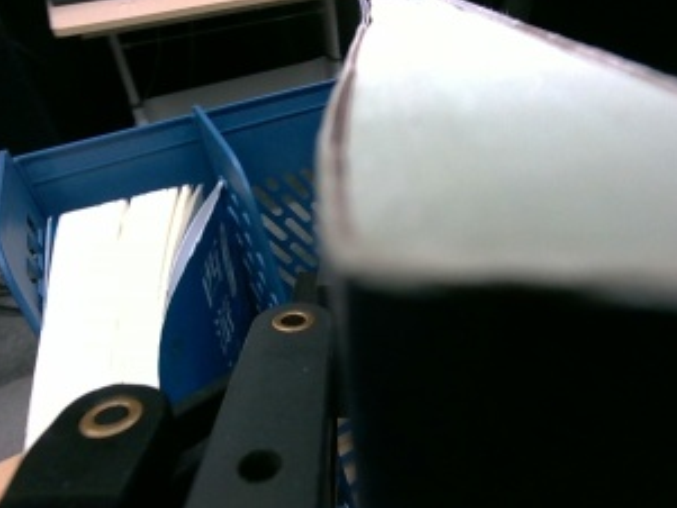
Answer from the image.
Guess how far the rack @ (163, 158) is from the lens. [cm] 24.6 centimetres
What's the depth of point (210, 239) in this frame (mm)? 221 millimetres
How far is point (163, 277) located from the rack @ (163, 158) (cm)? 8.4 centimetres
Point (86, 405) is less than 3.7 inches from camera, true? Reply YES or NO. YES
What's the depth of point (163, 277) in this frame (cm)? 18.7 centimetres
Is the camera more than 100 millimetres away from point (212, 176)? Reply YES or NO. YES
